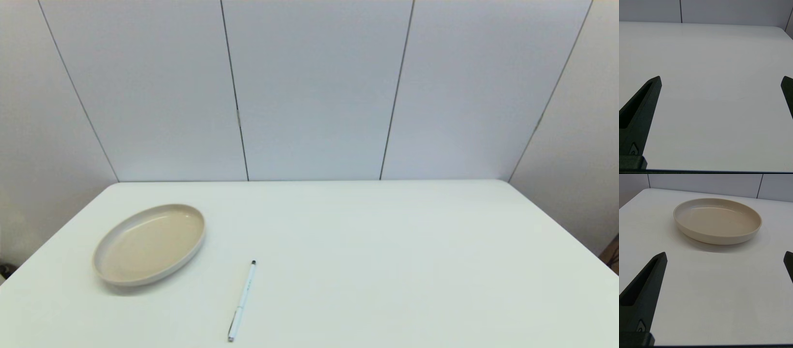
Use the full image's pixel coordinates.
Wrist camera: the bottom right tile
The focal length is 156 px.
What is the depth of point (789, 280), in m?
0.276
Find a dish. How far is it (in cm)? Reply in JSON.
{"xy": [717, 220], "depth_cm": 41.2}
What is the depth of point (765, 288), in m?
0.257
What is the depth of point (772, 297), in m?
0.243
